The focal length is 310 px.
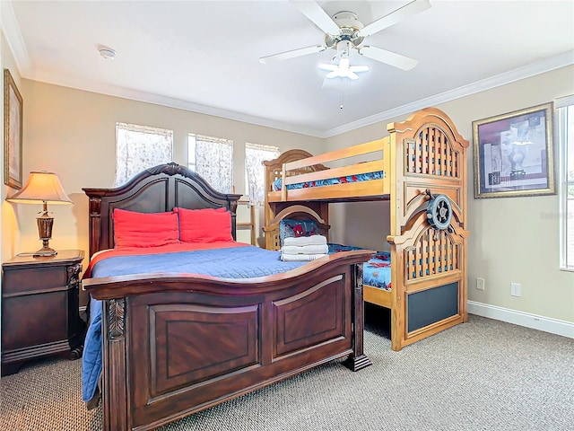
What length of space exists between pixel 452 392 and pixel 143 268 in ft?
6.81

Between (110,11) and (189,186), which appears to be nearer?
(110,11)

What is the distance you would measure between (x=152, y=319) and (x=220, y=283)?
1.13 feet

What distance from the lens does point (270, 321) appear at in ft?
5.92

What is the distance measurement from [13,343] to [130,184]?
170cm

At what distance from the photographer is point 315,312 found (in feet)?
6.61

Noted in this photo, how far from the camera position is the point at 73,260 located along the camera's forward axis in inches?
93.4

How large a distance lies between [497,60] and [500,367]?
264 cm

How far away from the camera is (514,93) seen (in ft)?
10.2

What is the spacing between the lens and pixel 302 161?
3.74 m

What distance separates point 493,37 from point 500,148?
1202 millimetres

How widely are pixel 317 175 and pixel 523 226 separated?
2.12m

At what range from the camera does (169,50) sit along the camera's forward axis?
2635 millimetres

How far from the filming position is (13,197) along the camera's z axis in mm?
2402

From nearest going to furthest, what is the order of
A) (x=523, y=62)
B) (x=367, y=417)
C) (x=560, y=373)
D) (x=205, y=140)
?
1. (x=367, y=417)
2. (x=560, y=373)
3. (x=523, y=62)
4. (x=205, y=140)

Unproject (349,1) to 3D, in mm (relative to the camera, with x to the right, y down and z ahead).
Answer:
(410, -1407, 2020)

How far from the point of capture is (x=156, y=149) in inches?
146

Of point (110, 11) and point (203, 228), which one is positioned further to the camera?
point (203, 228)

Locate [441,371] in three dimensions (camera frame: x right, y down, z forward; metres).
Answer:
(1.09, 1.09, 2.16)

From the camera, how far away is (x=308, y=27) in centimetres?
231

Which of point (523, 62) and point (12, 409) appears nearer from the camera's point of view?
point (12, 409)

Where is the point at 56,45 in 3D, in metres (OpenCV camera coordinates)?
(-1.91, -1.41, 2.54)

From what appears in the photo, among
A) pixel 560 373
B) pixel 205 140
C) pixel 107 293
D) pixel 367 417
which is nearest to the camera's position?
pixel 107 293
